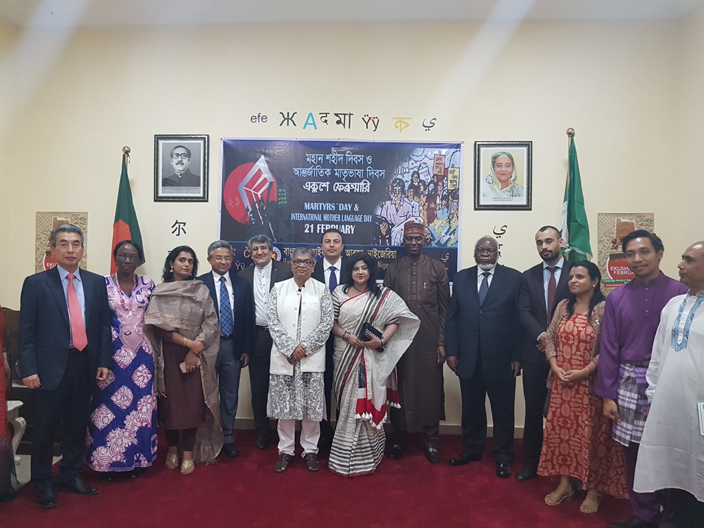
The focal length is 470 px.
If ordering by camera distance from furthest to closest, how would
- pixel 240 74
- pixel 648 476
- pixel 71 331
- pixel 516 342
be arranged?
pixel 240 74 → pixel 516 342 → pixel 71 331 → pixel 648 476

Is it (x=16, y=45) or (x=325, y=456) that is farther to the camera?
(x=16, y=45)

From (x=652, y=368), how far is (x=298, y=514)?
85.5 inches

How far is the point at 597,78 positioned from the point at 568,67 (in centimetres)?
28

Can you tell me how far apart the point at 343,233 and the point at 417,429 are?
1849 mm

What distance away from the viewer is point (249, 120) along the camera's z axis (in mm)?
4477

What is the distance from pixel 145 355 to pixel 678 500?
333cm

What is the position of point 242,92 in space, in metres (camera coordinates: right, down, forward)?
(-1.04, -1.63, 4.48)

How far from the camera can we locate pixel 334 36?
4.45 m

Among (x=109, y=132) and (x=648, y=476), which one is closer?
(x=648, y=476)

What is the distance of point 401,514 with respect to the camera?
9.34ft

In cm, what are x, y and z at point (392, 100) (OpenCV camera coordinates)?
(38, -153, 443)

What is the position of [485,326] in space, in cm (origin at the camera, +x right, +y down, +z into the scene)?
(100, 46, 351)

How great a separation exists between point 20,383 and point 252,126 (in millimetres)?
2921

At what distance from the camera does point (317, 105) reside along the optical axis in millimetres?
4453

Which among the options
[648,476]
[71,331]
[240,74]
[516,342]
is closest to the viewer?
[648,476]

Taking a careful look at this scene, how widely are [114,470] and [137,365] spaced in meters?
0.70

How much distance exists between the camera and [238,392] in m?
4.04

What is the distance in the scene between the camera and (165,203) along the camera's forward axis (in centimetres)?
450

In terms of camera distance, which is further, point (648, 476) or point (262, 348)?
point (262, 348)

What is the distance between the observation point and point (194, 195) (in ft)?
14.7

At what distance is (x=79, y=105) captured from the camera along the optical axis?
4551 mm

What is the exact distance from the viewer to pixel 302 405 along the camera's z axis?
336 centimetres
